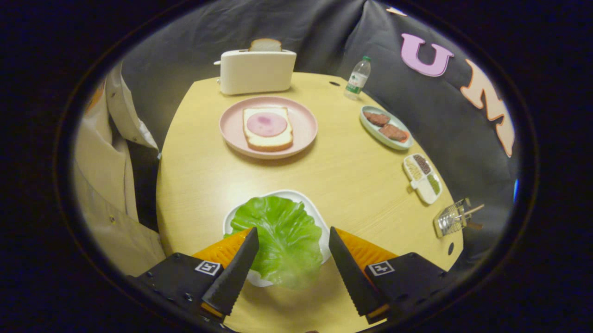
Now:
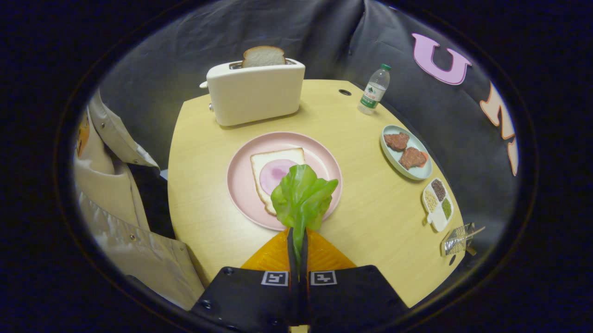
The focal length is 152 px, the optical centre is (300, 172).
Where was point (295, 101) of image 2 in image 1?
[287, 80]
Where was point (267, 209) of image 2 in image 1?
[248, 141]
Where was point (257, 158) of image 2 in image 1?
[248, 110]
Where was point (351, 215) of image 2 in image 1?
[327, 162]
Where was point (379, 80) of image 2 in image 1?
[361, 69]
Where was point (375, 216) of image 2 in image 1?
[352, 168]
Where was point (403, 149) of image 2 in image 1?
[383, 124]
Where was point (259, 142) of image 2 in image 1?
[252, 102]
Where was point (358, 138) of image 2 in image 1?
[340, 112]
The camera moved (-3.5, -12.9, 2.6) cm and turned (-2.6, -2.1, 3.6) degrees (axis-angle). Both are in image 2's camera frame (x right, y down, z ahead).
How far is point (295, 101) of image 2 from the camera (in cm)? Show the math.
In image 1: (287, 80)
Lens distortion: too large to triangulate
Estimated depth ≈ 33.5 cm
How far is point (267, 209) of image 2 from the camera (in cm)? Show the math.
In image 1: (248, 141)
Lens distortion: too large to triangulate
Estimated depth ≈ 22.1 cm
